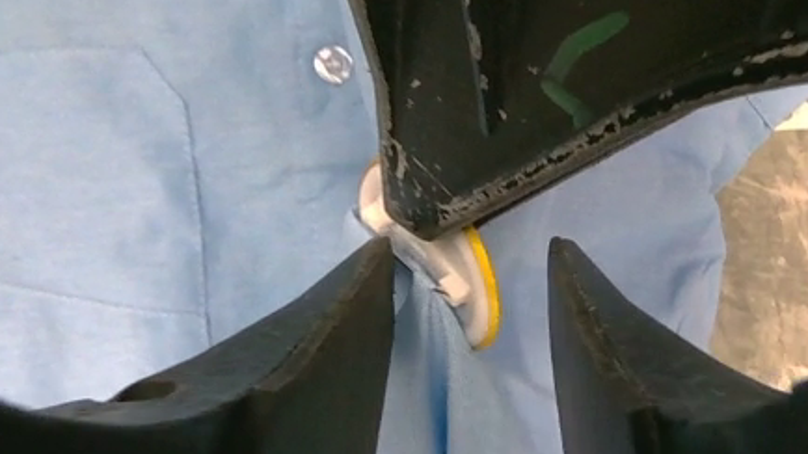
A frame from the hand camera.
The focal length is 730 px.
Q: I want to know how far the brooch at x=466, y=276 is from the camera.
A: 134mm
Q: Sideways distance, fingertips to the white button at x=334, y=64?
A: 46mm to the left
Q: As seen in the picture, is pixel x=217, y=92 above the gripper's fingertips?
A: yes
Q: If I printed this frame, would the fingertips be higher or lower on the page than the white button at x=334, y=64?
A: lower
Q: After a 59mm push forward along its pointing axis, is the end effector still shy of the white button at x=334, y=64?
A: yes
